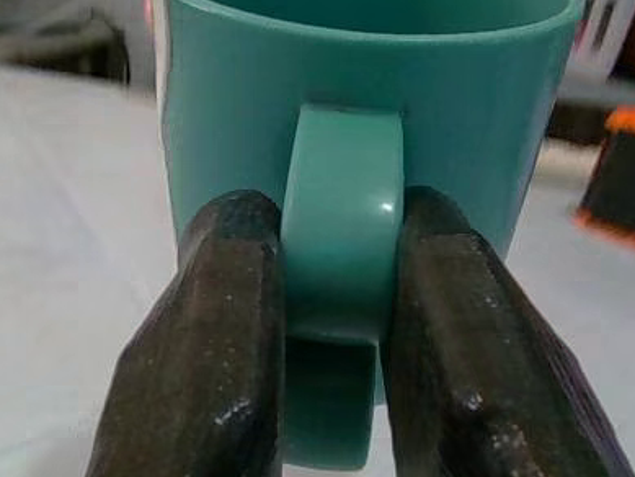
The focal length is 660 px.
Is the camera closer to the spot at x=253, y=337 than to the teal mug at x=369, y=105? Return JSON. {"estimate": true}
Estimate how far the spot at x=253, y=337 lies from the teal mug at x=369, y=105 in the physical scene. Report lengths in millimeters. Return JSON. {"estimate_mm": 45}
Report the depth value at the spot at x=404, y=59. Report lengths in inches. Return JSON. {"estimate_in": 3.6}
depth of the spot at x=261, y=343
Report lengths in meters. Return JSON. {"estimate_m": 0.062}
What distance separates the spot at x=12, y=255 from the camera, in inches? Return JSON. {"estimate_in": 12.6}
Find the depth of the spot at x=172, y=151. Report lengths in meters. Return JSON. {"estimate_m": 0.125}
